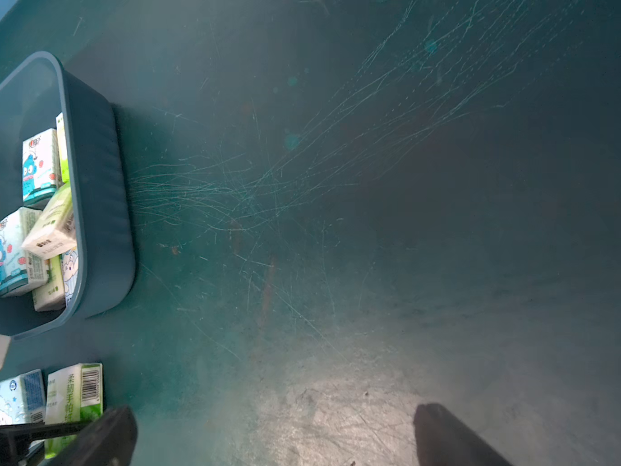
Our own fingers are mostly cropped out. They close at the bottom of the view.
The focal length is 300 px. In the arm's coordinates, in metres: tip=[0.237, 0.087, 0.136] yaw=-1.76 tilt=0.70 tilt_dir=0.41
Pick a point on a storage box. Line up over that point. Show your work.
Storage box: pixel (105, 196)
Spot straight below the gripper: (350, 354)
Offset right in the picture ≈ -0.216 m
Offset up in the picture ≈ 0.123 m
Picture right, in the arm's axes = (cos(yaw), sin(yaw)) = (cos(-1.76), sin(-1.76)) = (-0.188, -0.982)
Picture up, in the arm's axes = (-sin(yaw), cos(yaw)) = (0.982, -0.188)
Move = offset right × picture right + offset up × picture up = -0.216 × (-0.188, -0.982) + 0.123 × (0.982, -0.188) = (0.161, 0.189) m
Goal = tip + move = (0.237, 0.087) + (0.161, 0.189) = (0.398, 0.276) m
Distance to move = √(0.161² + 0.189²) = 0.248 m
Lined up to begin with (within 0.02 m)? 0.248 ≥ 0.02, so no
